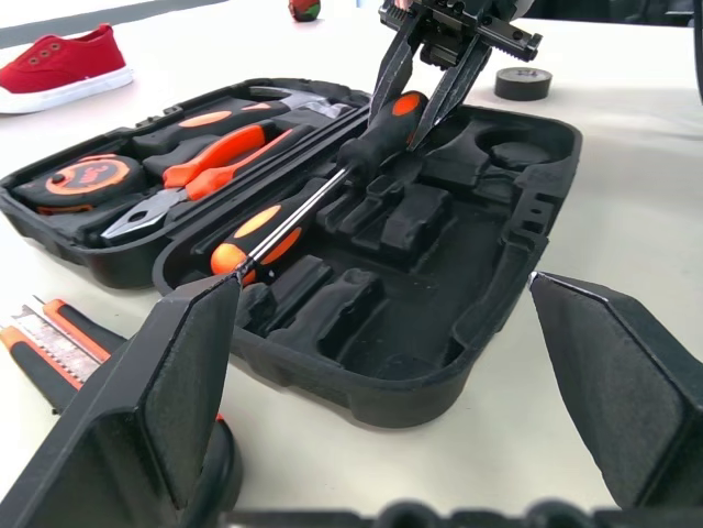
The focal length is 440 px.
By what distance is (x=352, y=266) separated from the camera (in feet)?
0.691

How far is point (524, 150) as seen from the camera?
11.04 inches

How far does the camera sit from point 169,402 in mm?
64

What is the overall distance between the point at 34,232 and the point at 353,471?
199mm

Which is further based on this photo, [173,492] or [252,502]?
[252,502]

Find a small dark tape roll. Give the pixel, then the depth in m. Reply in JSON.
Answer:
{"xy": [523, 83], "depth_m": 0.405}

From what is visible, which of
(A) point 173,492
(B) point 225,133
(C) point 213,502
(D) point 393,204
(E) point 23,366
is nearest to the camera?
(A) point 173,492

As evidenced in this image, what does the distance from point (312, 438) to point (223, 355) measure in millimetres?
72

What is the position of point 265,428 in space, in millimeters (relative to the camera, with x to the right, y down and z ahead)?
(-31, 57, 153)

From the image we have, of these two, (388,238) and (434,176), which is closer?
(388,238)

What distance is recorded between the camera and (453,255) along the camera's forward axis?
0.212 m

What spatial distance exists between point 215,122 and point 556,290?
286 millimetres

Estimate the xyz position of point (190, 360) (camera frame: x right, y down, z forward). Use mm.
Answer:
(-27, 15, 71)

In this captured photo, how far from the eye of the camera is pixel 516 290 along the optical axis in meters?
0.163

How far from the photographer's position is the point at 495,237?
0.731 ft

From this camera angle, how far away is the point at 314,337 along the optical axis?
0.156m

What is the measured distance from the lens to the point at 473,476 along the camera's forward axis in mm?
135

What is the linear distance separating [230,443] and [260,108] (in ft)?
0.884
